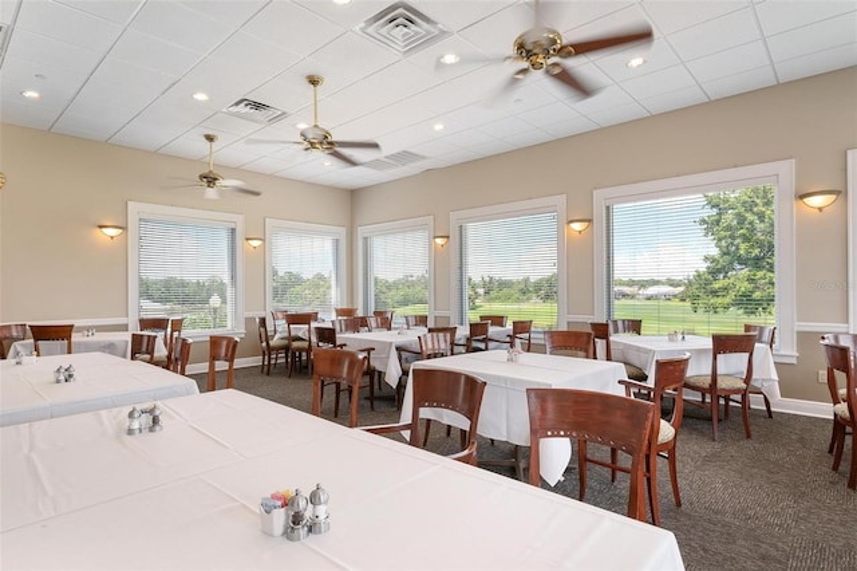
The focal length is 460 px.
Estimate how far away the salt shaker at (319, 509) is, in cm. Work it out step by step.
Edges: (318, 483), (320, 534)
Actual span: about 11.0 cm
Span in pixels = sqrt((320 - 318)^2 + (534 - 483)^2) = 51 px
Depth = focal length * actual span / span in pixels = 460 * 11.0 / 51 = 99.2 cm
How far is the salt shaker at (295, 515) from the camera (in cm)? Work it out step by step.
Edges: (300, 489), (296, 541)
Actual span: about 10.9 cm
Span in pixels = sqrt((300 - 296)^2 + (541 - 489)^2) = 52 px
Depth = focal length * actual span / span in pixels = 460 * 10.9 / 52 = 96.4 cm
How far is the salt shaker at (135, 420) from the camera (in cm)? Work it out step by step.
Edges: (135, 406), (133, 435)
Actual span: about 10.5 cm
Span in pixels = sqrt((135 - 133)^2 + (435 - 406)^2) = 29 px
Depth = focal length * actual span / span in pixels = 460 * 10.5 / 29 = 166.6 cm
